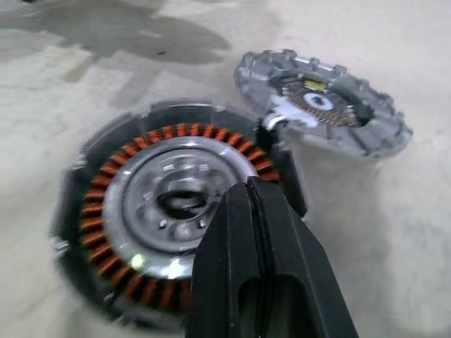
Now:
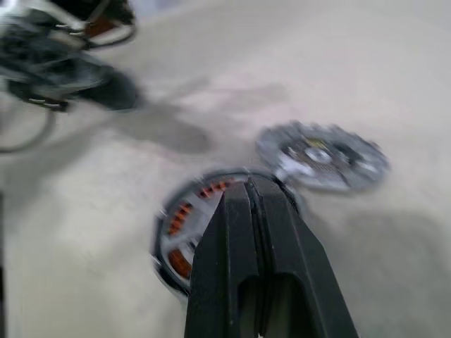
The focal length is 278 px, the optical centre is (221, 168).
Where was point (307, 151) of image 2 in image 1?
[305, 94]
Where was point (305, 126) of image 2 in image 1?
[303, 60]
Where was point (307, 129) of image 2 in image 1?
[305, 66]
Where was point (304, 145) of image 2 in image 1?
[301, 85]
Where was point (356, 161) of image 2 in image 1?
[368, 118]
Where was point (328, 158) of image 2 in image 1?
[332, 108]
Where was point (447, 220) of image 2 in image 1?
out of view
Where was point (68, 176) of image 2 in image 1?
out of view
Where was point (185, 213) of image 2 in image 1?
[120, 161]
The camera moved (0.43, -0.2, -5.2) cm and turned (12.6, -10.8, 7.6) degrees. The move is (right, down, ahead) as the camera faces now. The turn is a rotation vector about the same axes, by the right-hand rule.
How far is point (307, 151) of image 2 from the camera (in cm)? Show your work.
Match in image 1: (305, 94)
Lens distortion: small
Without the rotation = (305, 94) rotated by (-12.6, 10.8, -7.6) degrees = (355, 139)
Parallax in x = 355 − 307 = 48 px
Pixels from centre = 355 − 221 = 134 px
Depth = (focal length × move right − pixels from centre × move ahead) / parallax = (278 × 0.43 − 134 × (-5.2)) / 48 = (119.54 − (-696.8)) / 48 = 816.34 / 48 = 17.0 cm
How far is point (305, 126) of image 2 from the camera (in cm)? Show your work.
Match in image 1: (303, 60)
Lens distortion: small
Without the rotation = (303, 60) rotated by (-12.6, 10.8, -7.6) degrees = (345, 108)
Parallax in x = 345 − 305 = 40 px
Pixels from centre = 345 − 221 = 124 px
Depth = (focal length × move right − pixels from centre × move ahead) / parallax = (278 × 0.43 − 124 × (-5.2)) / 40 = (119.54 − (-644.8)) / 40 = 764.34 / 40 = 19.1 cm
